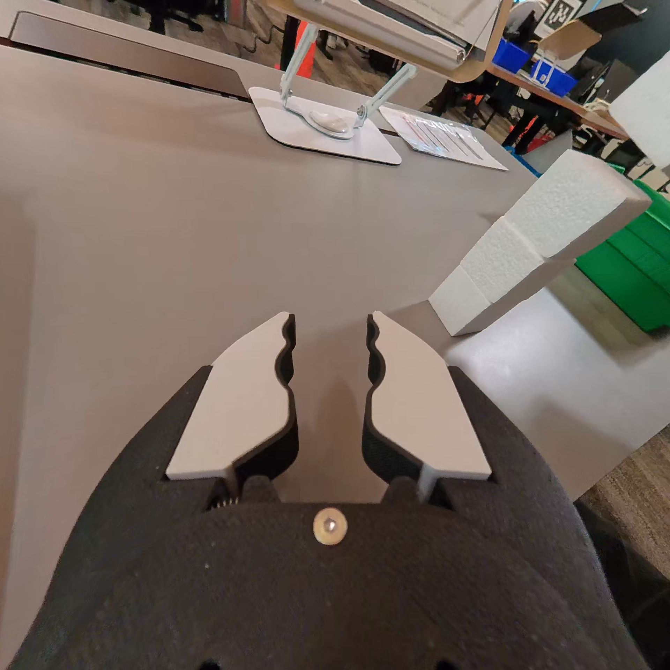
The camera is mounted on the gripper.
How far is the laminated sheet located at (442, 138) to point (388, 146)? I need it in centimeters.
23.2cm

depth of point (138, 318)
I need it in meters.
0.182m

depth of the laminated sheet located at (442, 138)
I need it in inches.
24.5in

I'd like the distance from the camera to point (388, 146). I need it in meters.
0.482m

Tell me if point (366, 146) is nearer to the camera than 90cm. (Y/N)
Y

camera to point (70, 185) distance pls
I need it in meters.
0.223m

